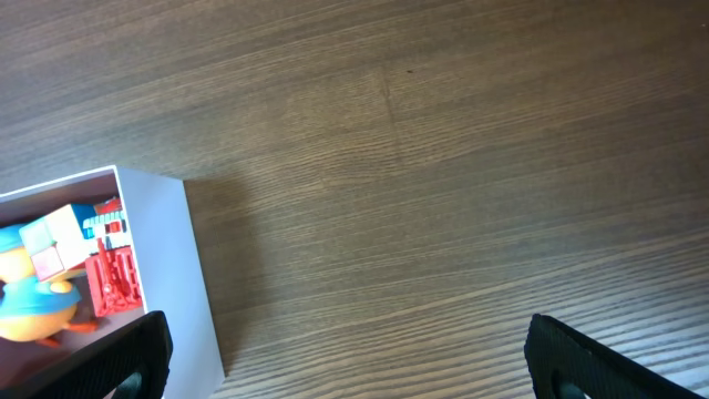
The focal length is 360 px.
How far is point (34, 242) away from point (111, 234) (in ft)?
0.265

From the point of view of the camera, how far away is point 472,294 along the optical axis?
0.318 m

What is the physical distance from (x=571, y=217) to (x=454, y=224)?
0.337 ft

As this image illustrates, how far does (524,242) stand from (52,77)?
48.4 centimetres

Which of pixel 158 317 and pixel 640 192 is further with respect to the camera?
pixel 640 192

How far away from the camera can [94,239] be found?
0.269 m

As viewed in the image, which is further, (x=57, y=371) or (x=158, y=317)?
(x=158, y=317)

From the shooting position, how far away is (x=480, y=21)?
33.6cm

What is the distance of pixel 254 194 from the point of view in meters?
0.336

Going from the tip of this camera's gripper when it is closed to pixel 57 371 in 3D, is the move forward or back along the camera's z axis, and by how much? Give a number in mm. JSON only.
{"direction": "back", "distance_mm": 33}

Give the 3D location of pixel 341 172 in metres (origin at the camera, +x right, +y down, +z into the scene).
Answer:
(-0.009, -0.024, 0.333)

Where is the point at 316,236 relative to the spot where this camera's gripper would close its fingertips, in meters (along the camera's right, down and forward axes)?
(-0.032, 0.000, 0.235)

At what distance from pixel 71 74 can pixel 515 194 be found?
1.464 feet

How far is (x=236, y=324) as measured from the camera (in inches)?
12.91

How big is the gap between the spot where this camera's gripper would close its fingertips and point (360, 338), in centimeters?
24.3

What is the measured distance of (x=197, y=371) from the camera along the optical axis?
0.910 feet

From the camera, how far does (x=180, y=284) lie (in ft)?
0.954

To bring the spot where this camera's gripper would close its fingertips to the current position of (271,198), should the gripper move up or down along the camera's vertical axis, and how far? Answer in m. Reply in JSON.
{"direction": "up", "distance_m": 0.034}

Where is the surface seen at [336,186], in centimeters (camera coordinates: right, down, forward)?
(-1.4, -1.1, 33.2)

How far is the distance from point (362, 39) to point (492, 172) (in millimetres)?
174

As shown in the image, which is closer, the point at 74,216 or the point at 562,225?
the point at 74,216

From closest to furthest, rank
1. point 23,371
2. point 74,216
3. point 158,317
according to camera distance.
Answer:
point 158,317 → point 74,216 → point 23,371

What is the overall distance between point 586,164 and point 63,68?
51.2cm

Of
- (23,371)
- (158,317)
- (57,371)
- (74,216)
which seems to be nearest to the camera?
(57,371)

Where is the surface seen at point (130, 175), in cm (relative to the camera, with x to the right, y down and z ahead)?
(-16.0, -1.6, 25.9)

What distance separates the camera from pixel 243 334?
1.072 feet

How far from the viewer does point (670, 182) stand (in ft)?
1.031
